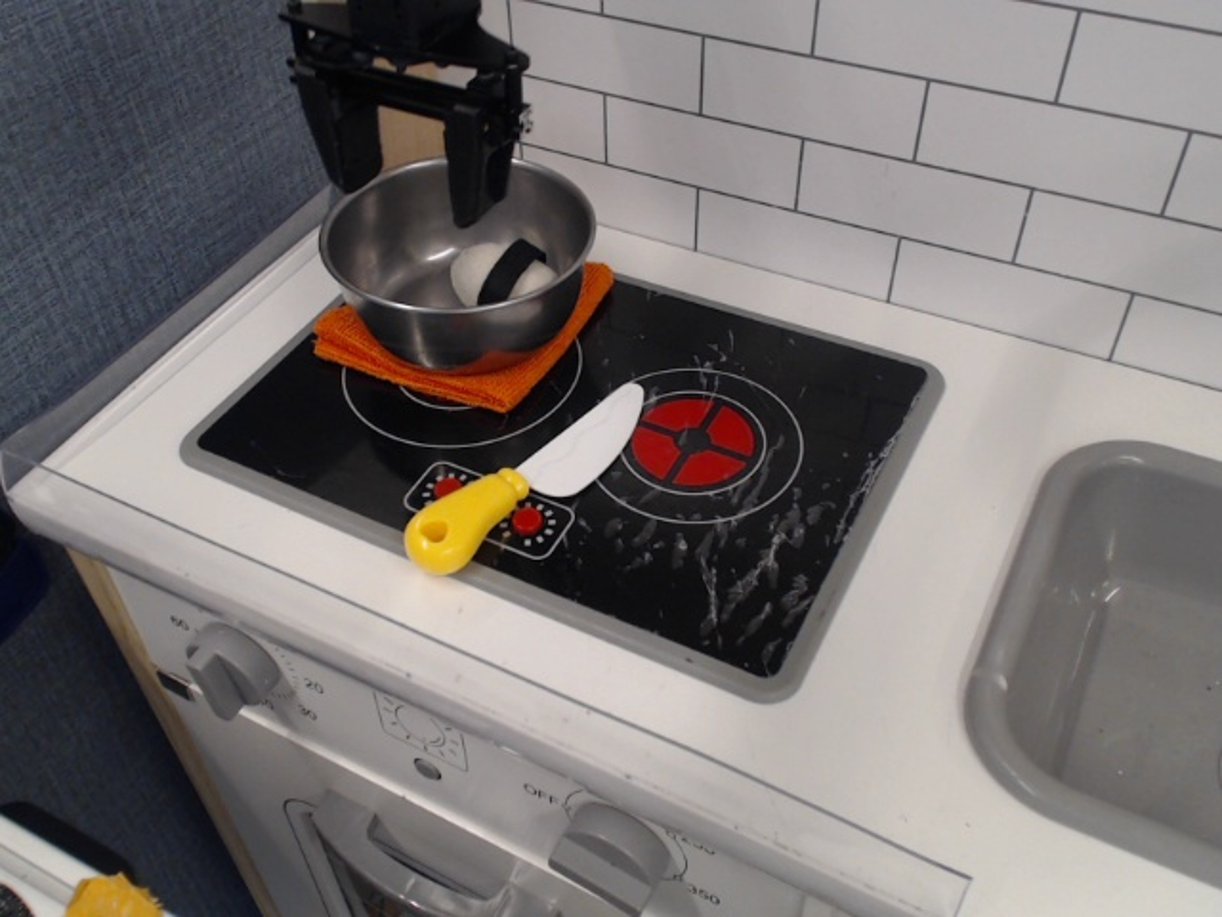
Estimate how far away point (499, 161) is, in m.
0.444
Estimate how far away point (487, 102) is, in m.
0.410
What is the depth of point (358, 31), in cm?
41.1
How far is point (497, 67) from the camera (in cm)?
39.9
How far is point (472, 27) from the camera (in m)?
0.422
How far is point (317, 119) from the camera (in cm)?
44.2
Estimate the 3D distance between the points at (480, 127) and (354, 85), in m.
0.061
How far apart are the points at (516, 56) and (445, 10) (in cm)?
3.5
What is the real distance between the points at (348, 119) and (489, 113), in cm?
7.2
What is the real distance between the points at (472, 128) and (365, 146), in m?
0.074
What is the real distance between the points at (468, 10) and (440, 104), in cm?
3.8
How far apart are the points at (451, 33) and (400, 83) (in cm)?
2.7
